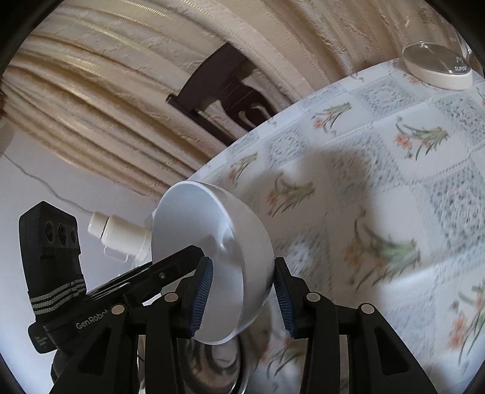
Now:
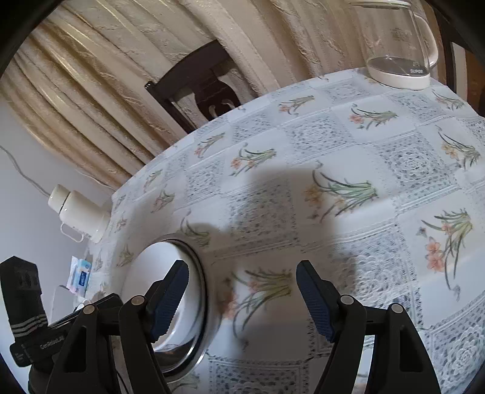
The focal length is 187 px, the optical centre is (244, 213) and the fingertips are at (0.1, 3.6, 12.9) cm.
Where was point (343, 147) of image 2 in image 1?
[389, 188]
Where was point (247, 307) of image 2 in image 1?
[280, 359]
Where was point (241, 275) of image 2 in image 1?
[277, 330]
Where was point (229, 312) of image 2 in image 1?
[265, 360]
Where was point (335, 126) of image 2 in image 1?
[379, 153]
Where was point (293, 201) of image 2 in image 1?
[332, 259]
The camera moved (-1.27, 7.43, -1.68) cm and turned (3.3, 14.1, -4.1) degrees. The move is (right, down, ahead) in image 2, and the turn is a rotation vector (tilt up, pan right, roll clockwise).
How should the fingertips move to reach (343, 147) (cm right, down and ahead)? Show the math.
Same point in image 1: (389, 188)
Lens distortion: too large to triangulate
Depth by eye ≈ 19.9 cm
Right of the camera ≈ 12.4 cm
Down from the camera ≈ -8.2 cm
Offset = (right, down, depth) - fingertips = (12.4, -8.2, 19.9) - (0.1, 3.6, 12.9) = (12.3, -11.8, 7.0) cm
Between the fingers? no
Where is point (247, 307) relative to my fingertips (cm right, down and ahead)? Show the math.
Same point in image 1: (280, 359)
Lens distortion: too large to triangulate
Depth by eye ≈ 16.2 cm
Right of the camera ≈ 0.3 cm
Down from the camera ≈ 9.0 cm
Offset = (right, down, depth) - fingertips = (0.3, 9.0, 16.2) - (0.1, 3.6, 12.9) = (0.2, 5.4, 3.3) cm
Between the fingers? no
